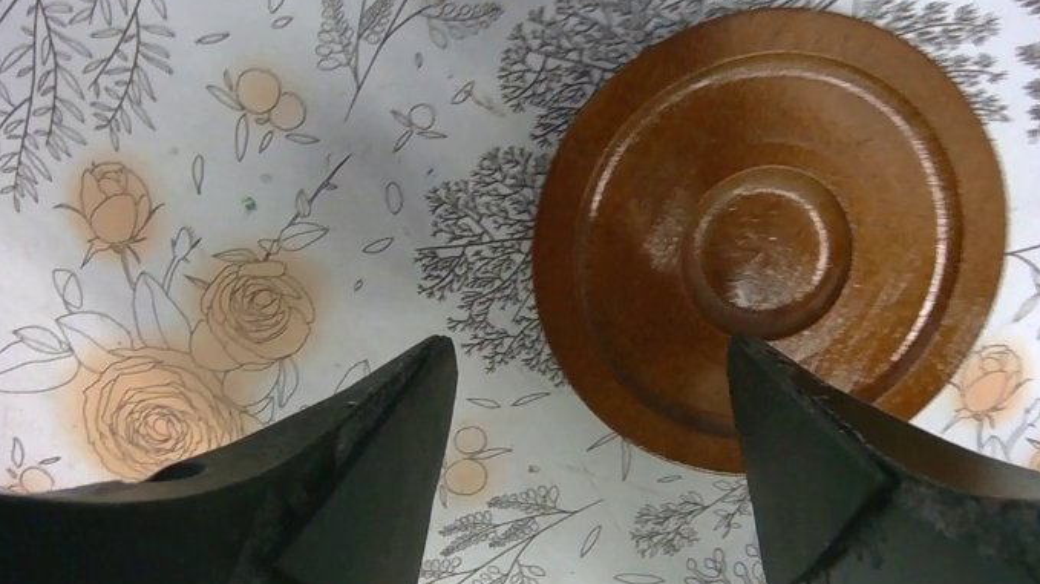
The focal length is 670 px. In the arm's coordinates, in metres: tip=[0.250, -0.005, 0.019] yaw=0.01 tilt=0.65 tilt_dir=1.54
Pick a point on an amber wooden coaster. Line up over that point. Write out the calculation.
Amber wooden coaster: at (771, 204)
Where the gripper would land: (590, 339)
Offset right in the picture ≈ 0.041 m
Offset up in the picture ≈ 0.032 m
Picture right, in the arm's axes = (cos(yaw), sin(yaw)) = (cos(0.01), sin(0.01)) = (1.000, 0.010)
Picture up, in the arm's axes = (-sin(yaw), cos(yaw)) = (-0.010, 1.000)
Move = offset right * picture right + offset up * picture up = 0.041 * (1.000, 0.010) + 0.032 * (-0.010, 1.000) = (0.041, 0.032) m
Goal = tip + move = (0.250, -0.005) + (0.041, 0.032) = (0.291, 0.027) m
Distance to move = sqrt(0.041^2 + 0.032^2) = 0.052 m
Lined up before the move (within 0.02 m)? 0.052 >= 0.02, so no
